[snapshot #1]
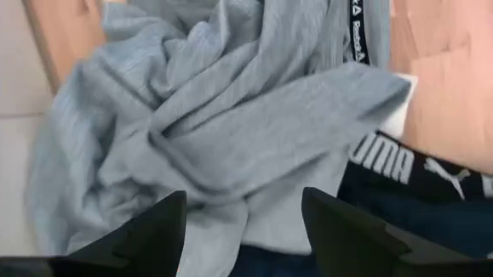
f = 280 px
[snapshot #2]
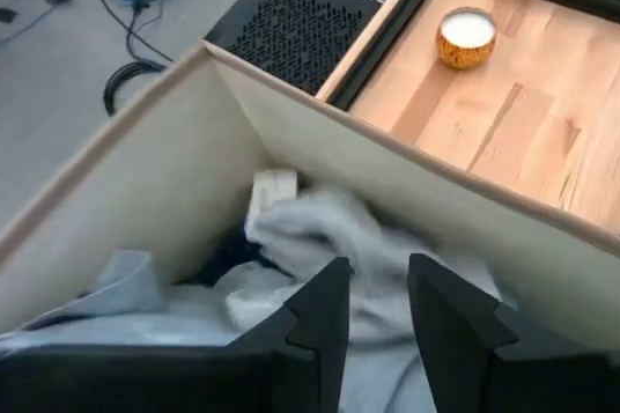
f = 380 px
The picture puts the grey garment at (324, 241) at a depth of 24 centimetres.
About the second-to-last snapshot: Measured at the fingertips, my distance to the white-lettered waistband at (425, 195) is 17 centimetres.
